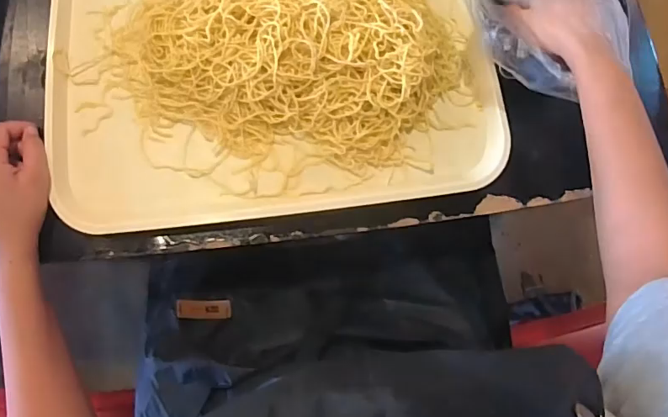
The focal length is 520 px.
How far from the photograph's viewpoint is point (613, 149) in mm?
350

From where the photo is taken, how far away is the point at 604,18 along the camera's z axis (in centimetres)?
35.0

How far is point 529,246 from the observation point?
120.5 centimetres

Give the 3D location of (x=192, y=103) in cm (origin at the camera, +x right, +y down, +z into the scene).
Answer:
(-12.0, -8.8, 41.7)

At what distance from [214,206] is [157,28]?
0.539 ft

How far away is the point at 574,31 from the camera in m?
0.358

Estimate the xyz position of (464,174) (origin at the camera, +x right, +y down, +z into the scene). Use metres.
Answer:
(0.118, -0.030, 0.457)

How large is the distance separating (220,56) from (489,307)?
40.0 centimetres

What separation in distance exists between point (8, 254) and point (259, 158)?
0.743ft

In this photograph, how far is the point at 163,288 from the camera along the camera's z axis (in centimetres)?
56.7

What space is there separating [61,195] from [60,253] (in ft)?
0.168

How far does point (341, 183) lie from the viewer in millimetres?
440

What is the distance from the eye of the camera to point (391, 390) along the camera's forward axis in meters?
0.264

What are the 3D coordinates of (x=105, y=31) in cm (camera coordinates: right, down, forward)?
(-21.2, -16.1, 42.3)

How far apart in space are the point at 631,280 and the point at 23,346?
468mm

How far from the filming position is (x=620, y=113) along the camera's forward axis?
347mm

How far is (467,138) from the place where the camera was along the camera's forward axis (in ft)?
1.515
